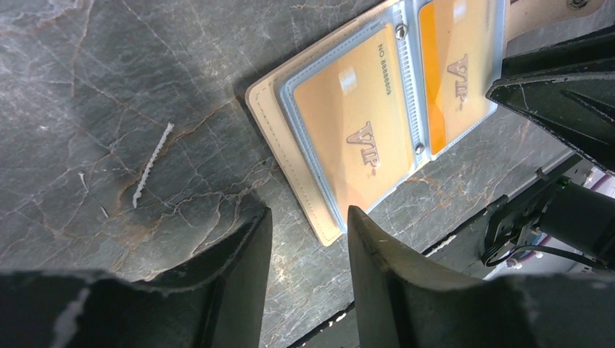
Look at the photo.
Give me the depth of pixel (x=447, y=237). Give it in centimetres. About 27.3 cm
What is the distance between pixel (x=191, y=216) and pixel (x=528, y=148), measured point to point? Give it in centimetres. About 29.4 cm
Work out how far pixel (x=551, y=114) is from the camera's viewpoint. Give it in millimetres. About 173 mm
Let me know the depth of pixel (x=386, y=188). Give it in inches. About 7.0 in
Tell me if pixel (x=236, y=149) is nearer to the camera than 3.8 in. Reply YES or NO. NO
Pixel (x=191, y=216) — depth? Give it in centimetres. About 13.1 cm
